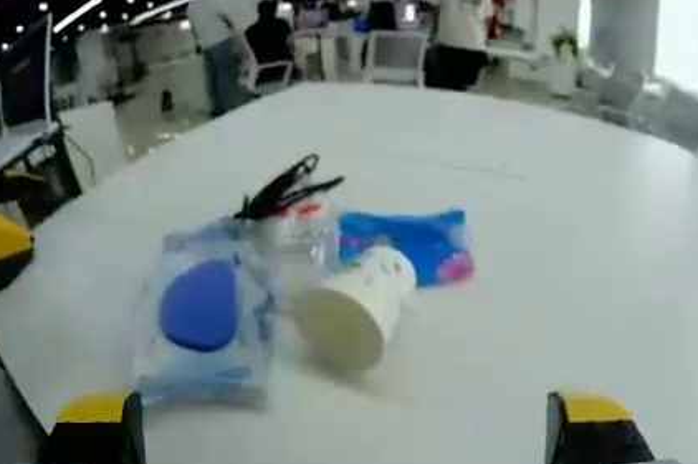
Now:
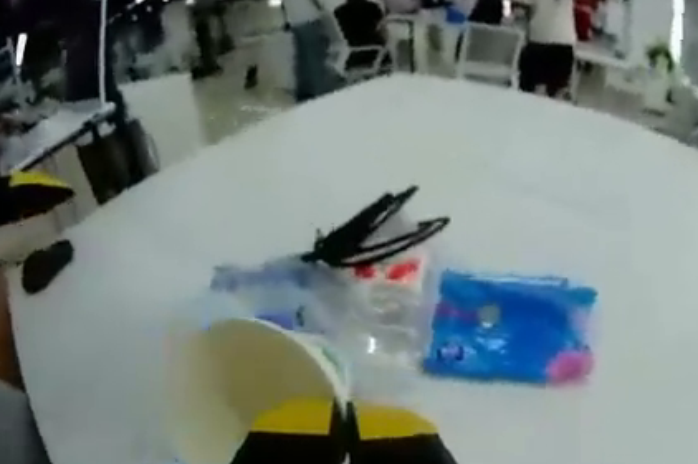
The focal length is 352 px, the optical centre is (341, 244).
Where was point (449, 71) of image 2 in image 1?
[356, 78]
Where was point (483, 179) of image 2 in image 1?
[379, 156]
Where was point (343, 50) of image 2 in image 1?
[252, 68]
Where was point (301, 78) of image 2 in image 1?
[215, 98]
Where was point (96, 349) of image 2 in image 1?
[67, 318]
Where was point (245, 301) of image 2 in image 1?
[192, 255]
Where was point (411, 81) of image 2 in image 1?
[320, 88]
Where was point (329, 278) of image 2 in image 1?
[256, 230]
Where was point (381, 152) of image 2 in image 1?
[291, 146]
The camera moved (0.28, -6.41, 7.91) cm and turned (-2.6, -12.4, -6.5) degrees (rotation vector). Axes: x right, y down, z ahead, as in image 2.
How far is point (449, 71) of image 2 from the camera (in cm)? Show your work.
Same point in image 1: (356, 78)
Lens distortion: too large to triangulate
Depth by eye ~ 384.2 cm
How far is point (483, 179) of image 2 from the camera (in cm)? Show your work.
Same point in image 1: (379, 156)
Lens distortion: too large to triangulate
Depth by eye ~ 43.9 cm
